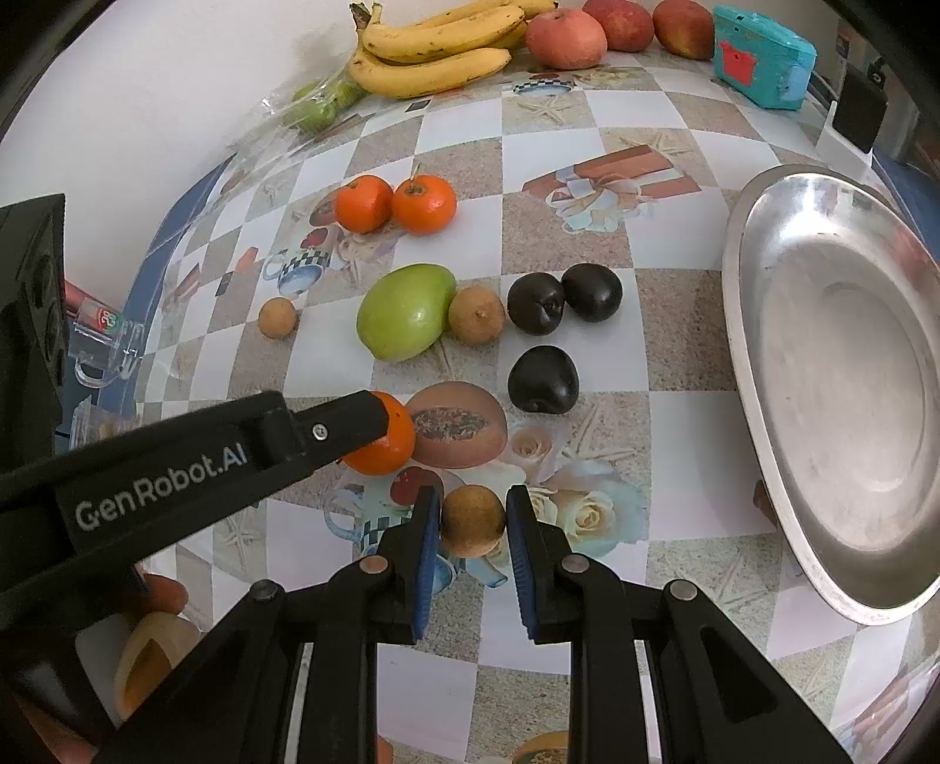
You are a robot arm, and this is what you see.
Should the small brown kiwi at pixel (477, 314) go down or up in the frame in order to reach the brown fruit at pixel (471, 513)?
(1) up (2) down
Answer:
2
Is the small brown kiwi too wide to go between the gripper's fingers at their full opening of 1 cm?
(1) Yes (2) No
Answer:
1
